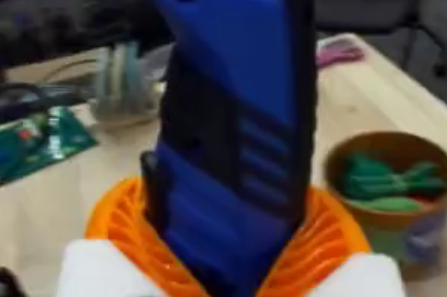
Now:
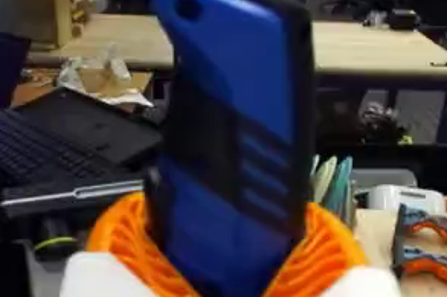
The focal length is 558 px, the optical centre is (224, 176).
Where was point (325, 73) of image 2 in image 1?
out of view
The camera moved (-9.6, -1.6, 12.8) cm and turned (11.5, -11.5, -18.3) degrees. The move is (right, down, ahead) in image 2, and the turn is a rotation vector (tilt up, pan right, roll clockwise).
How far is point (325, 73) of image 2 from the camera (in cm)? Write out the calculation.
Same point in image 1: out of view, so can't triangulate
Depth ≈ 219.7 cm
